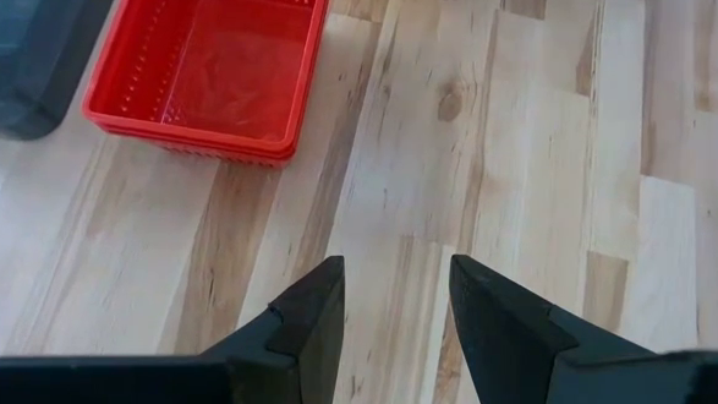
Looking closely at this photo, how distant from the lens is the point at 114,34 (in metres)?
0.221

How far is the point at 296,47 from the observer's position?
1.000 feet

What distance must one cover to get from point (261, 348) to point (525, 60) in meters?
0.335

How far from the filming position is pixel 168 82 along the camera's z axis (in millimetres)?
277

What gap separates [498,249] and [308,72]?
176mm

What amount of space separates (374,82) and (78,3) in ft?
0.707

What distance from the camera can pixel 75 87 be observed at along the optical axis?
0.292 meters

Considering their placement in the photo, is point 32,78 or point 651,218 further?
point 651,218

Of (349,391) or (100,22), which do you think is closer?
(349,391)

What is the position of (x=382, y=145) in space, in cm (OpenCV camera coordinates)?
(1.7, -4.2, 29.6)

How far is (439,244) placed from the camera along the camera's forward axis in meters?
0.279

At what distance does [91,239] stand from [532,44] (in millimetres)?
365

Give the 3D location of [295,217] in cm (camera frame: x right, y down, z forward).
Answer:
(-4.4, 1.1, 27.7)

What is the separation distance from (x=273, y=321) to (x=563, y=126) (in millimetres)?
310

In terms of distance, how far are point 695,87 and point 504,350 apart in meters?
0.383

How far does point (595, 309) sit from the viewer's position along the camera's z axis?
275 mm

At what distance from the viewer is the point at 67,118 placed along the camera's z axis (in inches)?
11.25

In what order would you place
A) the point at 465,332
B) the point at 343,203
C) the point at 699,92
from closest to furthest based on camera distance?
1. the point at 465,332
2. the point at 343,203
3. the point at 699,92

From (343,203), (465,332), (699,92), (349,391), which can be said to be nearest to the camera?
(465,332)

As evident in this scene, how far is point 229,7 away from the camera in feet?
1.005

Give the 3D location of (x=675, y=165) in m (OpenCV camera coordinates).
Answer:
(0.253, -0.029, 0.308)

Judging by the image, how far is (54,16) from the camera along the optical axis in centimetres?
25.9

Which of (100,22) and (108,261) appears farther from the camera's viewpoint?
(100,22)
